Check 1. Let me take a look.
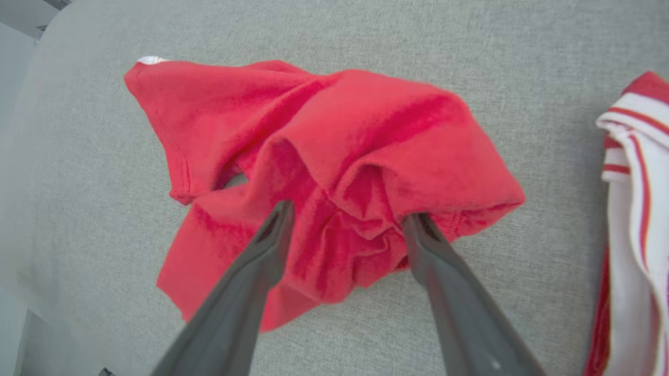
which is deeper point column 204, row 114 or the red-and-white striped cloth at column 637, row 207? That would be point column 204, row 114.
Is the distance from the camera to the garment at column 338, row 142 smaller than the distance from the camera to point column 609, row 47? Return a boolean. True
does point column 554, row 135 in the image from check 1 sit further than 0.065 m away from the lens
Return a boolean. True
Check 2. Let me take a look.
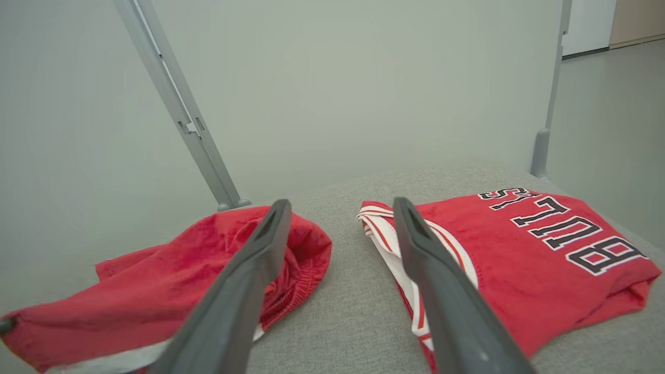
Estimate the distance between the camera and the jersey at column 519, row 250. That's 0.225 m.
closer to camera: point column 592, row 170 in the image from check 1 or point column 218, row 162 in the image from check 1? That would be point column 592, row 170 in the image from check 1.
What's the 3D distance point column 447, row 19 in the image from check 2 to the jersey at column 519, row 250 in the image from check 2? 0.614 m
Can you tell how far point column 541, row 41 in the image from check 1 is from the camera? Its depth is about 0.166 m.
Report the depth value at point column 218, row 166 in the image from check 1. Looks like 0.195 m.
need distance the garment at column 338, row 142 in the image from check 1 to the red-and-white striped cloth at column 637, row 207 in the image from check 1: Estimated: 0.140 m.
